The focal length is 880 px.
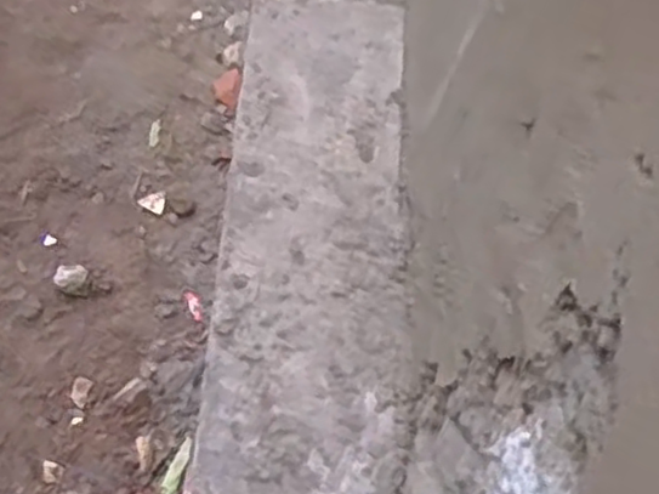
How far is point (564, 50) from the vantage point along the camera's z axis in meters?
1.00

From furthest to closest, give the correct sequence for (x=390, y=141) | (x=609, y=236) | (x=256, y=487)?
(x=390, y=141), (x=256, y=487), (x=609, y=236)

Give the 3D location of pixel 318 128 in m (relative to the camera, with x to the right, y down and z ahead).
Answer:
(-0.025, -0.216, 1.644)

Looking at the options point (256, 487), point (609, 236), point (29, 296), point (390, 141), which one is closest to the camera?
point (609, 236)

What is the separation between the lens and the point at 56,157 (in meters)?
1.59

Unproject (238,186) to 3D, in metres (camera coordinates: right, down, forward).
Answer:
(-0.165, -0.109, 1.584)

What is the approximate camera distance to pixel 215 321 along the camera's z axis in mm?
1450

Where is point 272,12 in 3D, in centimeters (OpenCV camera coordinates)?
(-11.8, -46.2, 178.2)

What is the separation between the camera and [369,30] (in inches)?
70.41

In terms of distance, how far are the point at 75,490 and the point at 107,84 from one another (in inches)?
30.91

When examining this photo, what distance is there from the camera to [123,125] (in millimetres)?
1648

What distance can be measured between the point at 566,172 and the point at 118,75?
1017 millimetres

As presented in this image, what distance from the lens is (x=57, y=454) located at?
1.36 metres

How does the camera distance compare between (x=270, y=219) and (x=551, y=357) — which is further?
(x=270, y=219)

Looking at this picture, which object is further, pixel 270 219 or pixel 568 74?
pixel 270 219

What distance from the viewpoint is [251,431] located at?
4.507 ft

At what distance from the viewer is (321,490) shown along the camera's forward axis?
1353mm

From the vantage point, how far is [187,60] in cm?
171.7

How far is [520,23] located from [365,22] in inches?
27.03

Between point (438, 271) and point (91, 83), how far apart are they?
2.531 feet

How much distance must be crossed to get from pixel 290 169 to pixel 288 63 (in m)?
0.23

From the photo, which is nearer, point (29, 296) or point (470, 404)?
point (470, 404)

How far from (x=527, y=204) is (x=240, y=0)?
96.2cm
